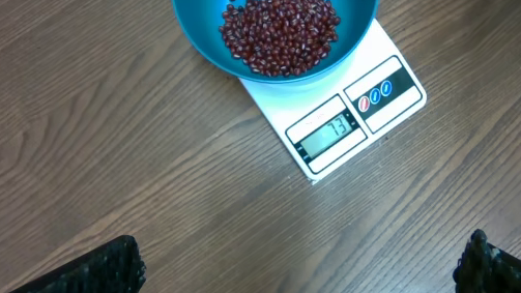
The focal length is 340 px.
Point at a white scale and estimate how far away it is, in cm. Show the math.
Position in the image: (331, 113)
Opposite edges: (277, 132), (397, 50)
Apparent size = √((397 − 277)² + (132 − 50)²) = 145 px
Actual size ≈ 15.2 cm
Distance from the camera = focal length × actual size / apparent size = 340 × 15.2 / 145 = 35.6 cm
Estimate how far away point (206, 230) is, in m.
0.349
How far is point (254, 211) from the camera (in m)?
0.353
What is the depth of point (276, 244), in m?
0.351
